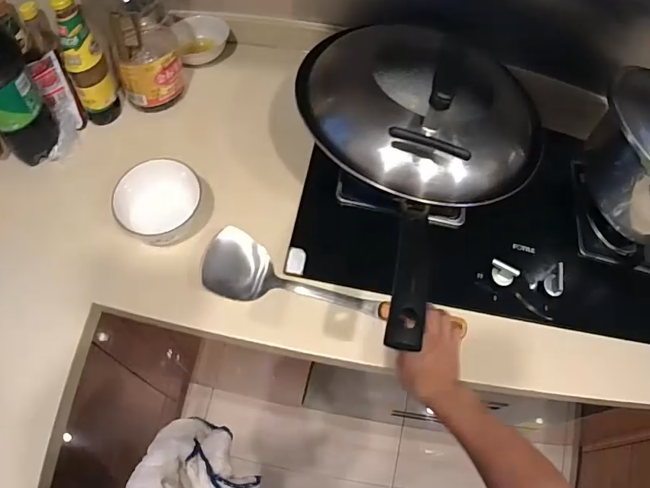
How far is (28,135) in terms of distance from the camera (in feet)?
2.205

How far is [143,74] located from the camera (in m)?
0.692

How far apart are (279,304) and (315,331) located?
2.46 inches

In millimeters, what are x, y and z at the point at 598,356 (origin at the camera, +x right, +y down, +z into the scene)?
(458, 182, 672)

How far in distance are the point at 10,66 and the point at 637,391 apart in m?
1.163

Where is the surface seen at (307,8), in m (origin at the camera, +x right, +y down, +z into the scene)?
(-0.028, -0.439, 0.800)

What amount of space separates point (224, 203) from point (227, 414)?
0.848 m

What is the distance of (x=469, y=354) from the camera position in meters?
0.631

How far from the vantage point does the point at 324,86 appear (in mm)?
599

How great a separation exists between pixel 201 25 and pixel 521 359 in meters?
0.812

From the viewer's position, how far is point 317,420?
1.356 metres

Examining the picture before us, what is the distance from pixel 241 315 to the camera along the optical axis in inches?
24.87

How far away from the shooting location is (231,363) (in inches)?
53.70

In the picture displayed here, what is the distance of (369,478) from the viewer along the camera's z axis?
1.229 meters

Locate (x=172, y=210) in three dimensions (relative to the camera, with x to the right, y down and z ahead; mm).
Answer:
(-217, -49, 647)

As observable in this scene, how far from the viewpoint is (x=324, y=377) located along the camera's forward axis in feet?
4.583
